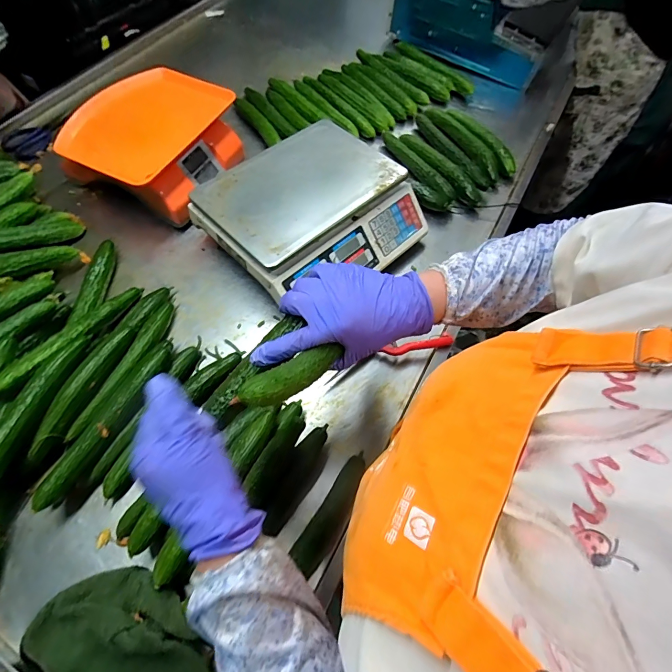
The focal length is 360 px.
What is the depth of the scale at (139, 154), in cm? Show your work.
Edges: (84, 102), (229, 168)
Physical size ≈ 31.6 cm
Size in pixels = √((229 - 84)² + (168 - 102)²) = 159 px
Depth = focal length · physical size / size in pixels = 360 · 31.6 / 159 = 71.5 cm
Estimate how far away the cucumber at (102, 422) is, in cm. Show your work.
Edges: (171, 346), (35, 511)
Physical size ≈ 30.0 cm
Size in pixels = √((171 - 35)² + (511 - 346)²) = 214 px
Depth = focal length · physical size / size in pixels = 360 · 30.0 / 214 = 50.5 cm
